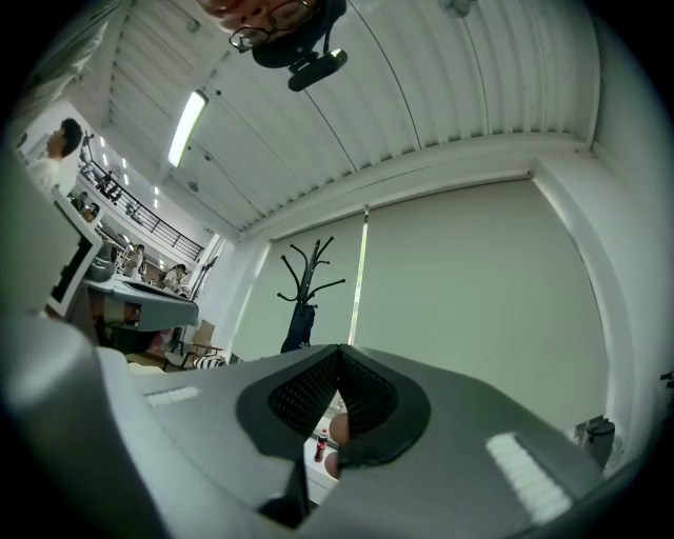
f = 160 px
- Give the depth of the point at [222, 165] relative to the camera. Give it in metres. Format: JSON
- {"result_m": 1.65}
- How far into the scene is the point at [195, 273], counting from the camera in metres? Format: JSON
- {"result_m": 5.81}
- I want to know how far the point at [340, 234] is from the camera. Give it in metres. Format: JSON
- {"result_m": 1.68}
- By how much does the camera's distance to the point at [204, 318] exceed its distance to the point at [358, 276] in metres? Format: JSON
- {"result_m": 0.98}
